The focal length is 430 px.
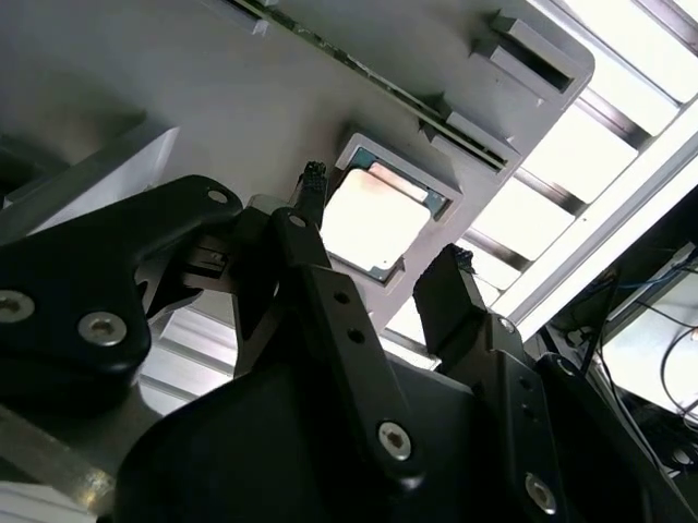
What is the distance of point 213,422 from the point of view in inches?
2.38

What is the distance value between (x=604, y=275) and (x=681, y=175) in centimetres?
112.0

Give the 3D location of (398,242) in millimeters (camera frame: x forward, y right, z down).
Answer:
(203, 24, -8)

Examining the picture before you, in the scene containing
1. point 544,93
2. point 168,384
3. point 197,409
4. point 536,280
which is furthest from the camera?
point 168,384

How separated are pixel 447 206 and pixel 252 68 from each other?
102 mm

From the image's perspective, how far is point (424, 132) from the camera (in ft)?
0.599

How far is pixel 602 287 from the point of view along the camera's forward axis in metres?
1.135

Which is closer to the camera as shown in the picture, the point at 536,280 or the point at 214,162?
the point at 214,162

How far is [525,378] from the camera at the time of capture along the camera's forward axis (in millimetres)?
94

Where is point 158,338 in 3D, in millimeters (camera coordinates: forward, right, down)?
(269, -118, 49)

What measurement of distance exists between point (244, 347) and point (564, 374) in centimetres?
7.9

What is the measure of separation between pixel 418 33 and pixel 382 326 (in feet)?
0.498

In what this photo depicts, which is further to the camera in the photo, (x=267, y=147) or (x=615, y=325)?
(x=615, y=325)

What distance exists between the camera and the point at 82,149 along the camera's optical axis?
7.79 inches

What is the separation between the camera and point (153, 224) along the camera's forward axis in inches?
3.48

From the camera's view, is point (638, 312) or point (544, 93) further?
point (638, 312)

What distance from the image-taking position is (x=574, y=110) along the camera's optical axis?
0.190 m

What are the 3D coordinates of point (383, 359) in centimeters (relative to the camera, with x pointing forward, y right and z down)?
(7.8, 0.7, 1.8)

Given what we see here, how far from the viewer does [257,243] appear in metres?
0.107

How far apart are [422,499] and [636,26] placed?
200 mm

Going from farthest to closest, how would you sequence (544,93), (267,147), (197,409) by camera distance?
1. (267,147)
2. (544,93)
3. (197,409)

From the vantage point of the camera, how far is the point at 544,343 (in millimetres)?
1171
